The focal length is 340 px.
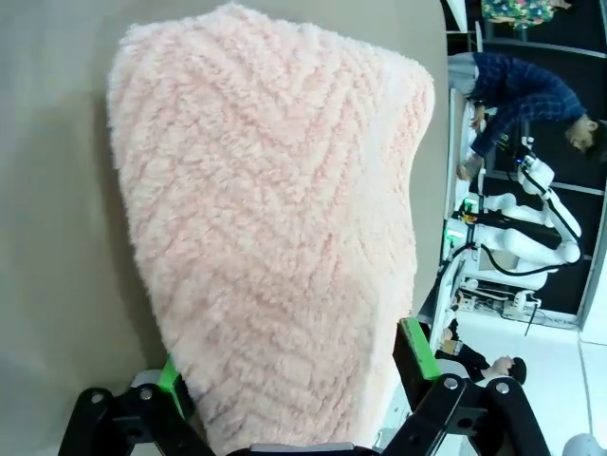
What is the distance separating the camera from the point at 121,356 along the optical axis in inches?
4.46

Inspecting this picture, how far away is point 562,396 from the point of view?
248.8cm

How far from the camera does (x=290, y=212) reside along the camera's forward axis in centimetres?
11.5

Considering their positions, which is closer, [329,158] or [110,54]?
[110,54]

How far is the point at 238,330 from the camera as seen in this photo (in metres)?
0.111

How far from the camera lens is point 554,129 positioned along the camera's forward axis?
2904 millimetres

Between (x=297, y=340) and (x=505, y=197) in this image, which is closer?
(x=297, y=340)

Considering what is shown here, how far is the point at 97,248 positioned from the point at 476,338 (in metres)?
4.554

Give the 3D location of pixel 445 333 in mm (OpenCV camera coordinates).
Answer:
(907, 637, 2001)

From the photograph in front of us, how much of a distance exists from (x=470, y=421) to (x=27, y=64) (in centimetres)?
17.4

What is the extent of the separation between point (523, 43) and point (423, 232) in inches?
147.65

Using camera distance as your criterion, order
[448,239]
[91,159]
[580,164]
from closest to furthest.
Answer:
1. [91,159]
2. [448,239]
3. [580,164]

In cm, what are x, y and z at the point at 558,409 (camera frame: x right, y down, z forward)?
(250.0, 172.3, 237.0)

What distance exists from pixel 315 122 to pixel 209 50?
45 millimetres

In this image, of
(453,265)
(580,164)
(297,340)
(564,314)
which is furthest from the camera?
(564,314)

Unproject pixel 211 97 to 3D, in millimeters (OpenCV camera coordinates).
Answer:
(-27, -41, 96)

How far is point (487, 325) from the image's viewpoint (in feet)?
13.207

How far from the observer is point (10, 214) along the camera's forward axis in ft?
0.242

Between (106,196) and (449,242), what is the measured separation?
1.720 metres

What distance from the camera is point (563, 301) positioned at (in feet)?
11.440

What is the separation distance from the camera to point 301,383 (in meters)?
0.121

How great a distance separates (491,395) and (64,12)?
0.587ft

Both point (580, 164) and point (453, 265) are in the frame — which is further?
point (580, 164)
